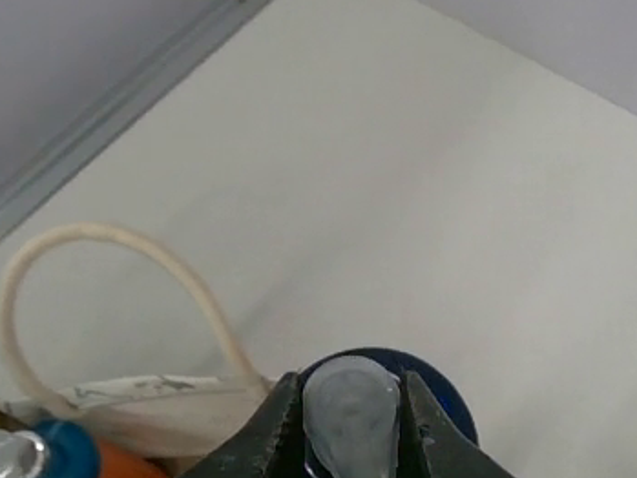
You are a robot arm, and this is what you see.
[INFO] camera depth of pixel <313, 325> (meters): 0.561
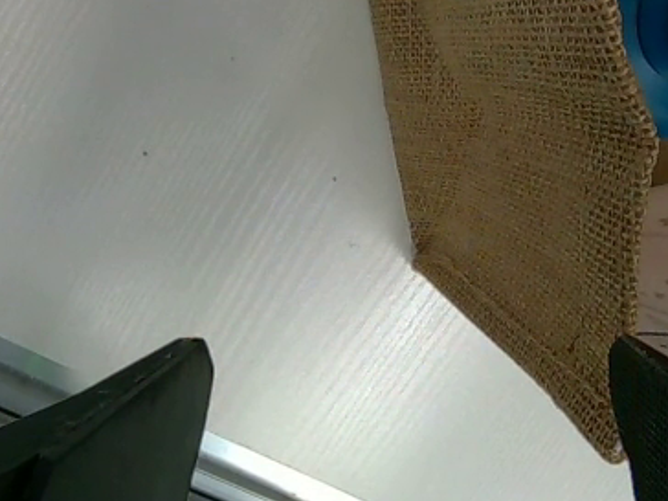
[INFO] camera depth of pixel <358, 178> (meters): 0.287
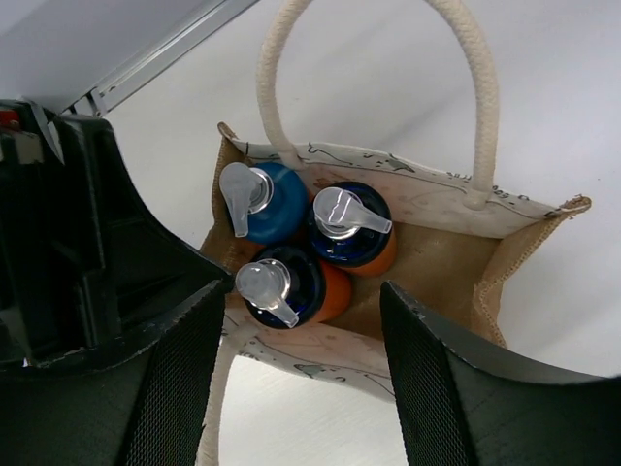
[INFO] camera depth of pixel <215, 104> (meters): 0.435
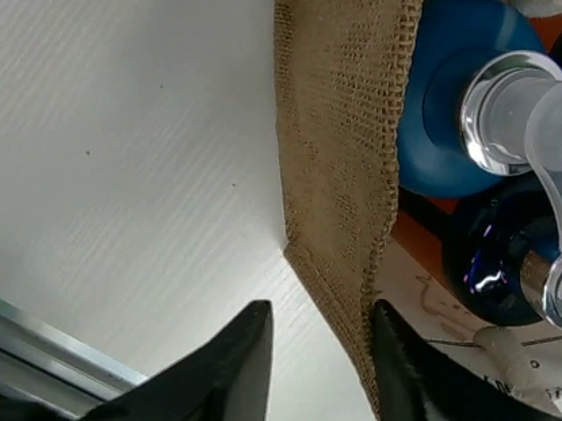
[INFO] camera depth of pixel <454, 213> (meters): 0.170
